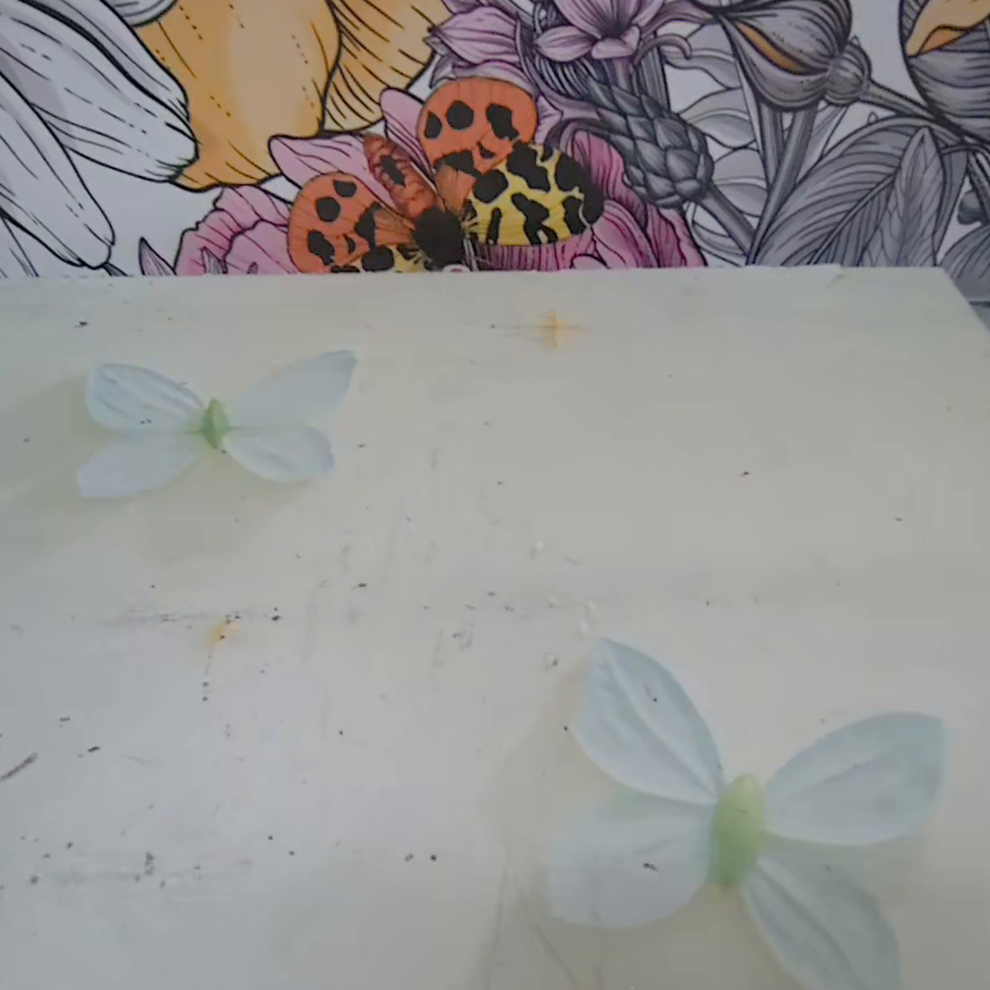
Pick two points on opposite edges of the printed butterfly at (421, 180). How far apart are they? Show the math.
Physical size ≈ 13.1 cm
Opposite edges: (293, 209), (559, 150)
Size in pixels = √((559 − 293)² + (209 − 150)²) = 272 px
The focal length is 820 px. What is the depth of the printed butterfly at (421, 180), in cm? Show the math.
Distance from the camera = focal length × physical size ÷ size in pixels = 820 × 13.1 ÷ 272 = 39.5 cm
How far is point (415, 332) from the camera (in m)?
0.36
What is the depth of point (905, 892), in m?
0.20
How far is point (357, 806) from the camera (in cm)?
21.2
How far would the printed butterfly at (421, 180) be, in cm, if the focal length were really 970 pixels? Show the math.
Distance from the camera = focal length × physical size ÷ size in pixels = 970 × 13.1 ÷ 272 = 46.7 cm
